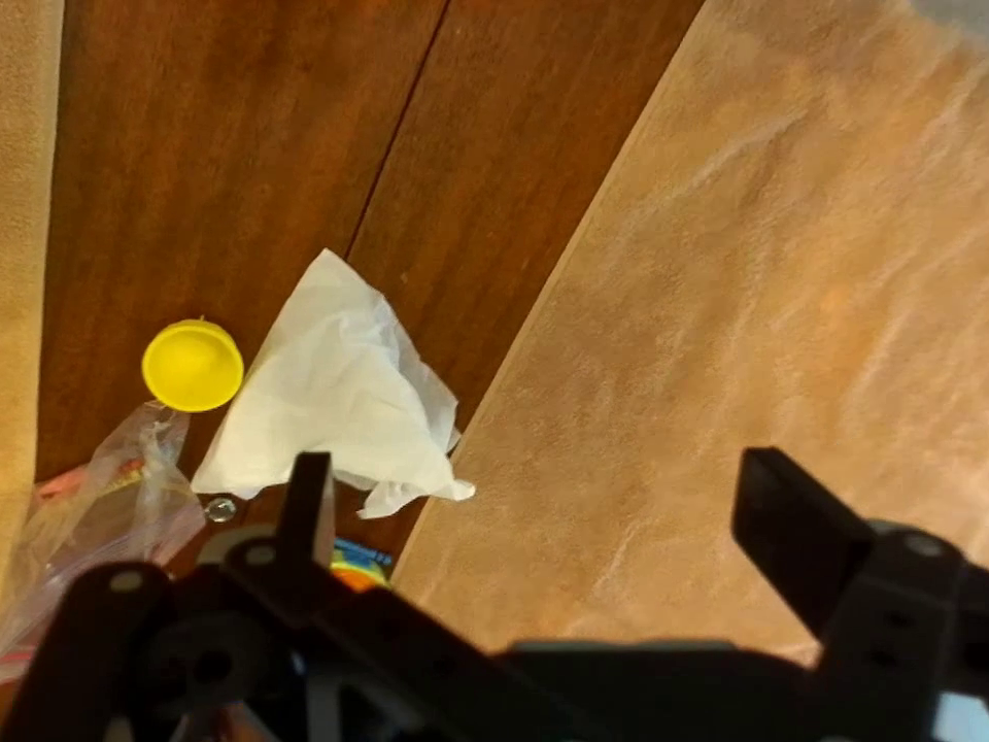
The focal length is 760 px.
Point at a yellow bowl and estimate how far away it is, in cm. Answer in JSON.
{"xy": [193, 366], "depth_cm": 47.6}
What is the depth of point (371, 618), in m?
0.093
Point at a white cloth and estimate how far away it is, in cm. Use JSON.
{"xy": [341, 393], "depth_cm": 51.6}
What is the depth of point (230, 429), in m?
0.516
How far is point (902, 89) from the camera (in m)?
0.496
